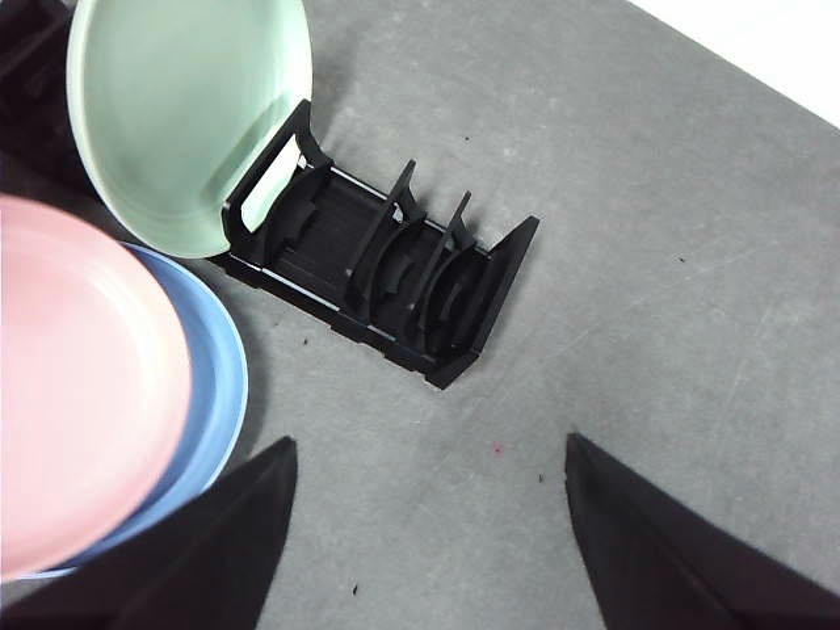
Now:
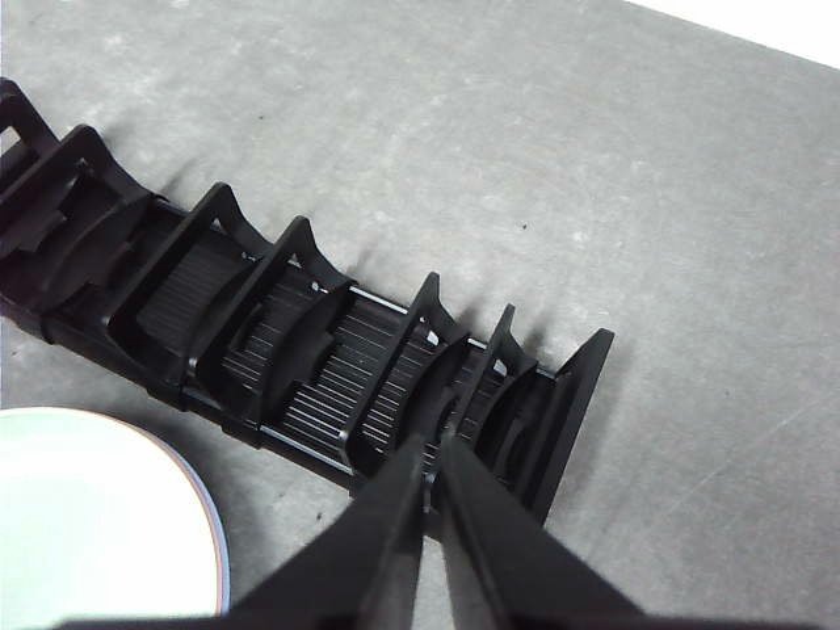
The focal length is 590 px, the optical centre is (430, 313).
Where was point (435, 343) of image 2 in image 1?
[399, 220]
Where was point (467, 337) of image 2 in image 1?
[424, 219]
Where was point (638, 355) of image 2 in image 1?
[544, 247]
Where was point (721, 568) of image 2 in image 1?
[585, 392]
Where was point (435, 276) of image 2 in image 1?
[413, 163]
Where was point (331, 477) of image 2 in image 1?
[318, 313]
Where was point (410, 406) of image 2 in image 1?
[380, 265]
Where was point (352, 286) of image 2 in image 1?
[332, 167]
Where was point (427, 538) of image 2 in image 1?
[389, 362]
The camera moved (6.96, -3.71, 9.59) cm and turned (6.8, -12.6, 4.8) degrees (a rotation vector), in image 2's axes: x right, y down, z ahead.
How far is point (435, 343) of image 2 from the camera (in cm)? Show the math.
In image 1: (399, 220)
Lens distortion: small
Without the rotation = (399, 220) rotated by (-6.8, 12.6, -4.8) degrees = (525, 288)
Disparity in x = 525 - 435 = 90 px
Pixels from centre = 525 - 430 = 95 px
Depth = (focal length × move right - pixels from centre × move ahead) / disparity = (590 × 6.96 - 95 × 9.59) / 90 = (4106.4 - 911.05) / 90 = 3195.35 / 90 = 35.5 cm
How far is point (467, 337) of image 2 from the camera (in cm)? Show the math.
In image 1: (424, 219)
Lens distortion: small
Without the rotation = (424, 219) rotated by (-6.8, 12.6, -4.8) degrees = (550, 284)
Disparity in x = 550 - 467 = 83 px
Pixels from centre = 550 - 430 = 120 px
Depth = (focal length × move right - pixels from centre × move ahead) / disparity = (590 × 6.96 - 120 × 9.59) / 83 = (4106.4 - 1150.8) / 83 = 2955.6 / 83 = 35.6 cm
